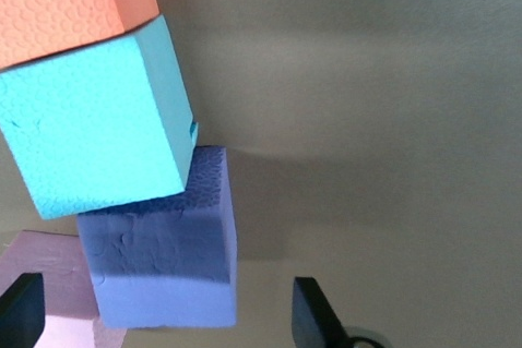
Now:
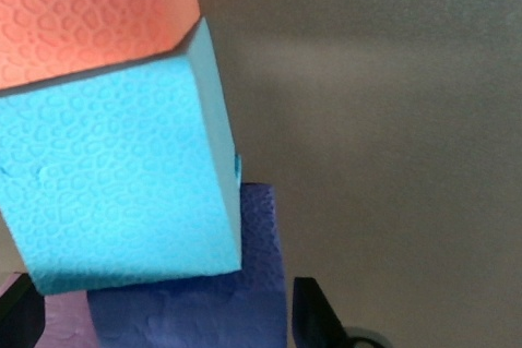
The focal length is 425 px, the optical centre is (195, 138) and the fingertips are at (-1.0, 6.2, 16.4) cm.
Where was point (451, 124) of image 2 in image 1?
[361, 96]
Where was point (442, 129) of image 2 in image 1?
[355, 99]
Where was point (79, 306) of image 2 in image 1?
[75, 251]
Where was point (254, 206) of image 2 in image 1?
[207, 160]
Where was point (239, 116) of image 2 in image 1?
[195, 91]
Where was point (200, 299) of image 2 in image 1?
[159, 218]
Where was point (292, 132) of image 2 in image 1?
[237, 103]
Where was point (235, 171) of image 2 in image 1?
[190, 131]
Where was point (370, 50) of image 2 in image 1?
[292, 39]
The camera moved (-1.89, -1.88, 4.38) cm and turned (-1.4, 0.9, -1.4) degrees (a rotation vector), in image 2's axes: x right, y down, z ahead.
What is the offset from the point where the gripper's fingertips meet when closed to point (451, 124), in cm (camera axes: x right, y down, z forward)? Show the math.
Same point in image 1: (361, 96)
Lens distortion: small
Corrected for the turn = (361, 96) rotated by (1.4, -0.9, 1.4) degrees = (355, 90)
Shift in x = 355 - 451 = -96 px
Pixels from centre = 355 - 195 = 160 px
Depth = (focal length · move right - pixels from centre · move ahead) / shift = (425 · (-1.89) - 160 · 4.38) / (-96) = (-803.25 - 700.8) / (-96) = -1504.05 / (-96) = 15.7 cm
Right of the camera = (x - centre x) · depth / focal length = (451 - 195) · 15.7 / 425 = 9.5 cm
Down from the camera = (y - centre y) · depth / focal length = (124 - 138) · 15.7 / 425 = -0.5 cm
Offset = (right, down, depth) - fingertips = (9.5, -0.5, 15.7) - (-1.0, 6.2, 16.4) = (10.5, -6.7, -0.7) cm
Between the fingers? no
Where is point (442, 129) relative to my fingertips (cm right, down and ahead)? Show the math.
Same point in image 1: (355, 99)
Lens distortion: small
Corrected for the turn = (355, 99) rotated by (1.4, -0.9, 1.4) degrees = (349, 93)
Shift in x = 349 - 442 = -93 px
Pixels from centre = 349 - 195 = 154 px
Depth = (focal length · move right - pixels from centre · move ahead) / shift = (425 · (-1.89) - 154 · 4.38) / (-93) = (-803.25 - 674.52) / (-93) = -1477.77 / (-93) = 15.9 cm
Right of the camera = (x - centre x) · depth / focal length = (442 - 195) · 15.9 / 425 = 9.2 cm
Down from the camera = (y - centre y) · depth / focal length = (129 - 138) · 15.9 / 425 = -0.3 cm
Offset = (right, down, depth) - fingertips = (9.2, -0.3, 15.9) - (-1.0, 6.2, 16.4) = (10.2, -6.5, -0.5) cm
Between the fingers? no
